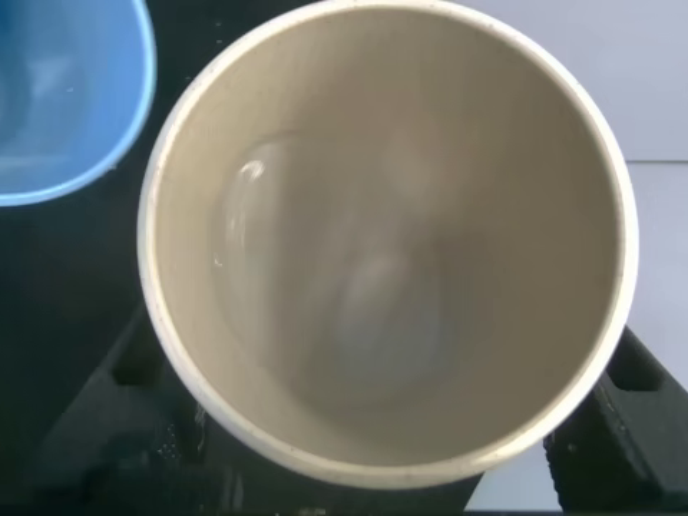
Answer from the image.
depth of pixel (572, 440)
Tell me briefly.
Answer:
Roughly 0.081 m from the viewpoint.
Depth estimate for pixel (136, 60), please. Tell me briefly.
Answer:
Roughly 0.126 m.
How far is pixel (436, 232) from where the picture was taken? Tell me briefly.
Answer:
I'd estimate 0.123 m.
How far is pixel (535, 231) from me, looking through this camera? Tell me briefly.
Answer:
Estimated at 0.094 m.
